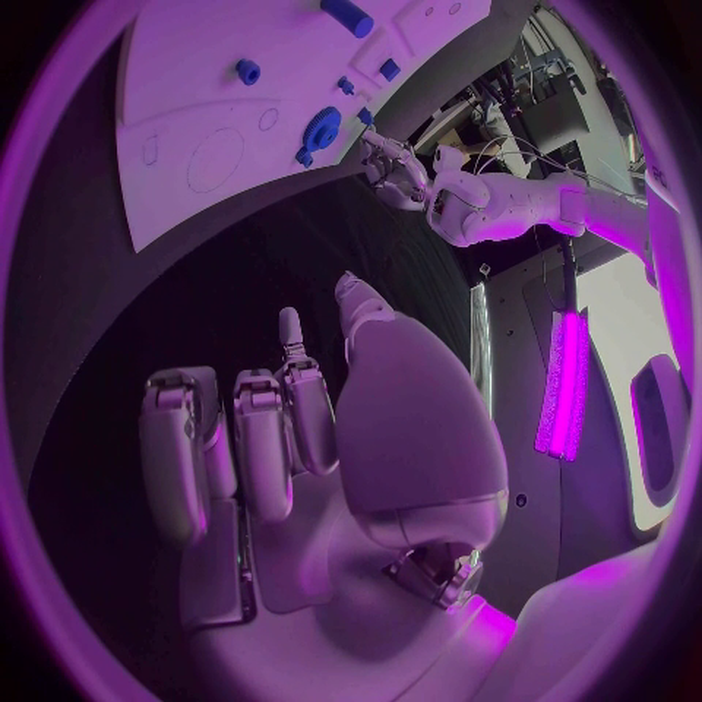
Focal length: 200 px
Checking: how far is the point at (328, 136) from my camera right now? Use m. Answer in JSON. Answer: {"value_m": 0.209}
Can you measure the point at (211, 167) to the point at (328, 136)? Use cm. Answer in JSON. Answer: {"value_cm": 16.1}
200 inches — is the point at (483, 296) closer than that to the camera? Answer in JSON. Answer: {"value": true}
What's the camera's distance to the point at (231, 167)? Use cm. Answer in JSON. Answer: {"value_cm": 15.4}
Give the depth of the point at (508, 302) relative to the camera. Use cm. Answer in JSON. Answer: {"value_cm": 201.6}
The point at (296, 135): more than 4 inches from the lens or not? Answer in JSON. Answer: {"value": true}
